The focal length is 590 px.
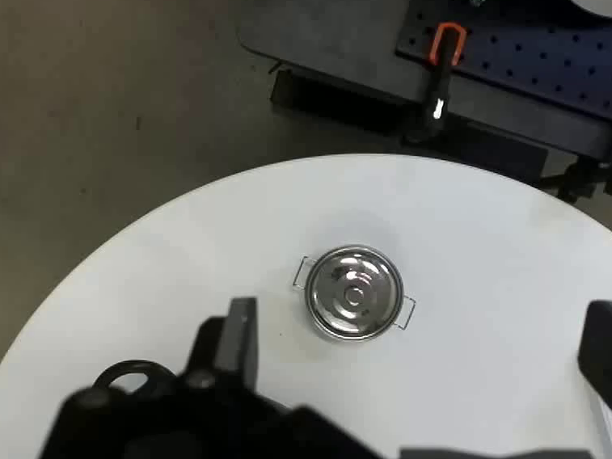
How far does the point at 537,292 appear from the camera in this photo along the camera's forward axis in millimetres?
638

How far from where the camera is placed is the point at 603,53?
590 millimetres

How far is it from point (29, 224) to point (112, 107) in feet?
1.148

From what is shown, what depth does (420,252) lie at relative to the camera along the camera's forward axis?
2.088 ft

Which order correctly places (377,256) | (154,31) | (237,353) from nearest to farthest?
1. (237,353)
2. (377,256)
3. (154,31)

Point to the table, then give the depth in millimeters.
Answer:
(491, 229), 635 millimeters

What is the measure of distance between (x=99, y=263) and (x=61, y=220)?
88.6cm

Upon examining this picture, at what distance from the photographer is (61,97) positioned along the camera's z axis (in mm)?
1424

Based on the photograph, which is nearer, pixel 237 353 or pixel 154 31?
pixel 237 353

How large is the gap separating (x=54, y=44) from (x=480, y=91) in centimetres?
115.8

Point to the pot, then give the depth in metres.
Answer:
(354, 294), 0.600 metres

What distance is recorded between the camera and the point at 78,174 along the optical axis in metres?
1.433

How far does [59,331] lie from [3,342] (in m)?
0.959

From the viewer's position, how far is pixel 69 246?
1442 mm

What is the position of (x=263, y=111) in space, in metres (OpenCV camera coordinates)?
(-0.099, -0.280, 1.416)

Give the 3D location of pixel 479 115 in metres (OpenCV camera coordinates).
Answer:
(0.175, -0.114, 0.604)

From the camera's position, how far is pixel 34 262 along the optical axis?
1.445m

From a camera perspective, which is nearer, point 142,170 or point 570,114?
point 570,114

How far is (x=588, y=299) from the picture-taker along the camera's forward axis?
2.091ft
